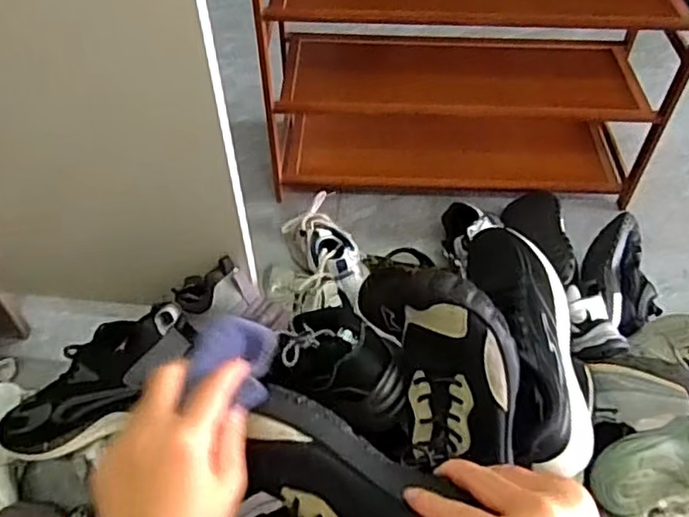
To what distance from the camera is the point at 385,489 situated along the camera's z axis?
16.50 inches

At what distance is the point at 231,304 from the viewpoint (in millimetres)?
736

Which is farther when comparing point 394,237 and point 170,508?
point 394,237

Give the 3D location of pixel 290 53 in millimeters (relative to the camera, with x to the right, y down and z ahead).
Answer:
(-93, -370, 1054)

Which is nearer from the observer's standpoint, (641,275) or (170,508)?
(170,508)

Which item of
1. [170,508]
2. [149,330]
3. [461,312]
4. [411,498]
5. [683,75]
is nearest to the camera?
[170,508]

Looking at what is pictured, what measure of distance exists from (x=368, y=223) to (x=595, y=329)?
44.9cm

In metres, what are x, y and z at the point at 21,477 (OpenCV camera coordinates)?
(-0.406, 0.267, 0.852)

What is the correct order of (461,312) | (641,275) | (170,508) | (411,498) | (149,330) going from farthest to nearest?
1. (641,275)
2. (149,330)
3. (461,312)
4. (411,498)
5. (170,508)

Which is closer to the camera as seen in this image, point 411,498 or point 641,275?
point 411,498

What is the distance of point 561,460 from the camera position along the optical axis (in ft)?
2.29

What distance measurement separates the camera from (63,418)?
0.73 metres

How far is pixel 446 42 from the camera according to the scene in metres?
1.13

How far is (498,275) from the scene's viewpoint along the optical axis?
30.32 inches

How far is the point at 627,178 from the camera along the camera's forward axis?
1.07 metres

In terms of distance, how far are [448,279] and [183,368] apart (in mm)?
277

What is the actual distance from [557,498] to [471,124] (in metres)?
0.83

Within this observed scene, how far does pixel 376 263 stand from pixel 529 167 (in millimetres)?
333

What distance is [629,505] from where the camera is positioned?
757mm

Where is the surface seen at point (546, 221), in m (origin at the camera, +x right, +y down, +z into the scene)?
(0.333, -0.065, 0.993)

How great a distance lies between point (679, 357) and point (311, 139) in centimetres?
69.3

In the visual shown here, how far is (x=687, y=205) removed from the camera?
1117mm
